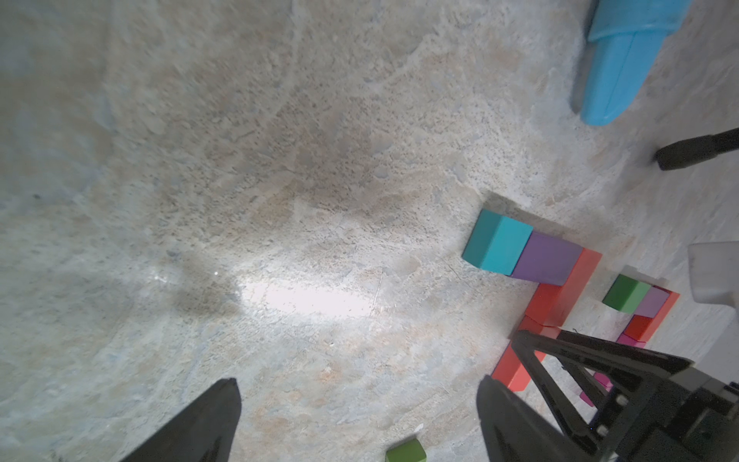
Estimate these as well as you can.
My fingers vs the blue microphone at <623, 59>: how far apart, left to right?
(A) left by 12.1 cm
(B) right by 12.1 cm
(B) right by 12.1 cm
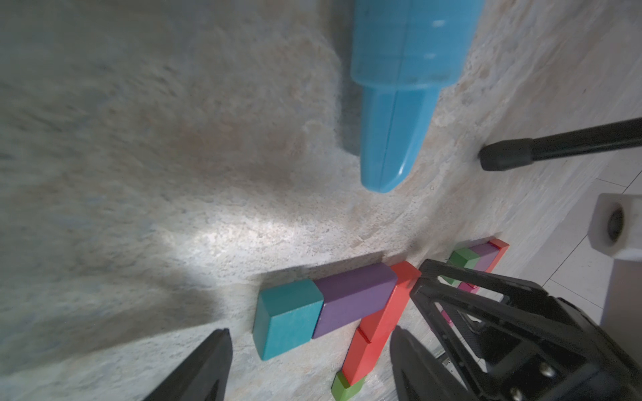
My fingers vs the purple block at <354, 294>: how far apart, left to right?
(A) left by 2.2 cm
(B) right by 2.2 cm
(B) right by 2.2 cm
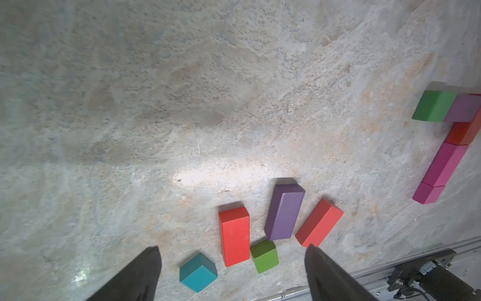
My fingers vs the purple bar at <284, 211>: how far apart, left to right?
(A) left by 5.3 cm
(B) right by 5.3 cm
(B) right by 5.3 cm
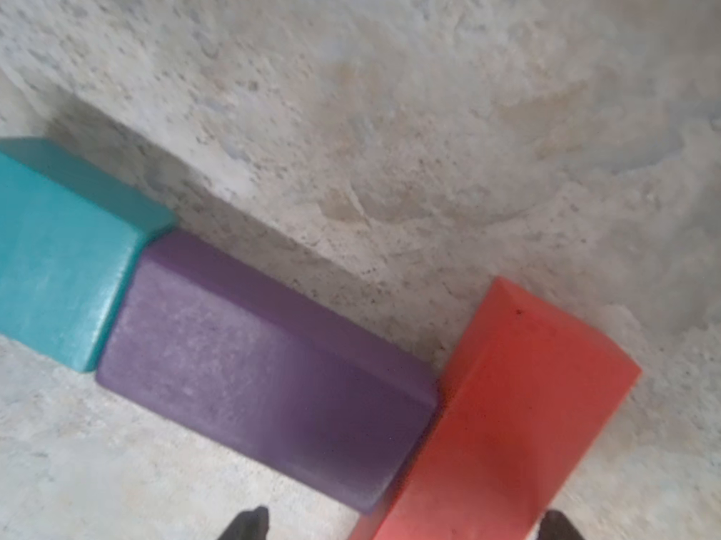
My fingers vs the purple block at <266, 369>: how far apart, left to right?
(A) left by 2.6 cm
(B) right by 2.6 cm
(A) left by 2.6 cm
